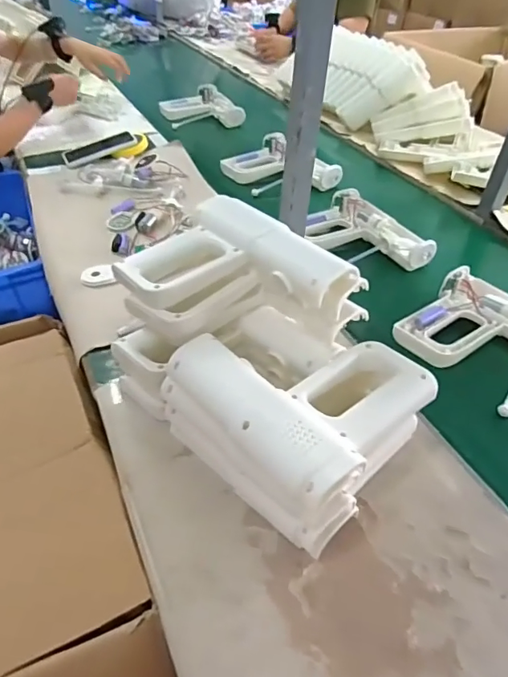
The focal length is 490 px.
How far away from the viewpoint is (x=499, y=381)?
63.4 centimetres

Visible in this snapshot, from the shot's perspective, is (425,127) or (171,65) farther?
(171,65)

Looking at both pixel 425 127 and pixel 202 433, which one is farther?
pixel 425 127

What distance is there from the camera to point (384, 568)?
466 millimetres

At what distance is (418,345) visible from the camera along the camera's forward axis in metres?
0.66

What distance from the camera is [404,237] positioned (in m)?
0.84

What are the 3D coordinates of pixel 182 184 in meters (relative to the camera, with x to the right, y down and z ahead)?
(-0.147, -0.316, 0.995)

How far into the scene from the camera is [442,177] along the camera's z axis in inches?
39.97

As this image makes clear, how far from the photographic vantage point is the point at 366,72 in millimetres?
1189

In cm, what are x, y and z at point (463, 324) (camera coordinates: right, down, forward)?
(29.4, -2.0, 69.9)

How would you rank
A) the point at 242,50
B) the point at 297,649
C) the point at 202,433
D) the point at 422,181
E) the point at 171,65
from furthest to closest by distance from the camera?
the point at 171,65 → the point at 242,50 → the point at 422,181 → the point at 202,433 → the point at 297,649

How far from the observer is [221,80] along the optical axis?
2.25m

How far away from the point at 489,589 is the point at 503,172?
70.3 cm

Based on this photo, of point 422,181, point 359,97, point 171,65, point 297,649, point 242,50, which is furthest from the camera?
point 171,65

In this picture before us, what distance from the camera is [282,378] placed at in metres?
0.57

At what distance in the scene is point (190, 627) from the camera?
0.42 meters

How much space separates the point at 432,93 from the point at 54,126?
936 millimetres

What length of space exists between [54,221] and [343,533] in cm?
75.4

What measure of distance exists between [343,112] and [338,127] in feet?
0.12

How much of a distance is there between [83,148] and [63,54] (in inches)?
14.86

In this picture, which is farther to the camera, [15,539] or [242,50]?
[242,50]

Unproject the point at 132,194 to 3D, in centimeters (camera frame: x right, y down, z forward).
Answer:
(-24.7, -29.4, 98.4)

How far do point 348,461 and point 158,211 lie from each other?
0.64m
